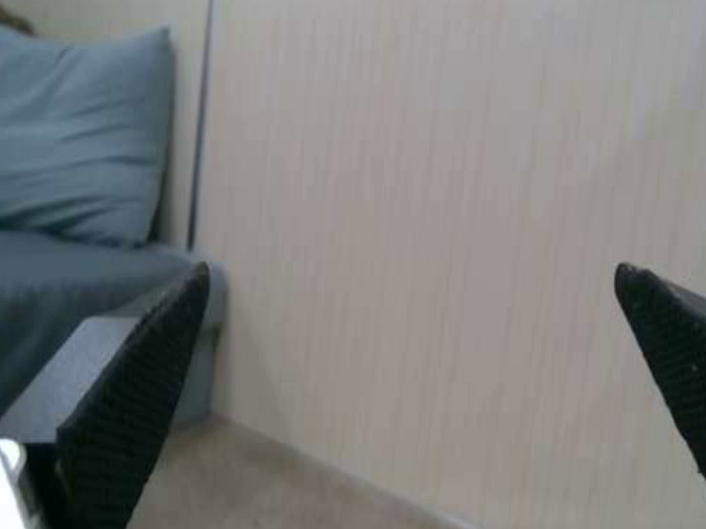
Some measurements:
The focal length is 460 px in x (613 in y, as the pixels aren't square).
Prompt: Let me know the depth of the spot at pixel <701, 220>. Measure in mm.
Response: 691mm.

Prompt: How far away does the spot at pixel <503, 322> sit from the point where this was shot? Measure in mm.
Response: 837mm.

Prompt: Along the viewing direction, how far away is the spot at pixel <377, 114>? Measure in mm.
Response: 916mm.

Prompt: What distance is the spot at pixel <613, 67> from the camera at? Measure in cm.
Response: 73.2cm.

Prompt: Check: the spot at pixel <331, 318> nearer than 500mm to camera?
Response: No.

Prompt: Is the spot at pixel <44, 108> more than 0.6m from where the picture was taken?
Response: Yes.

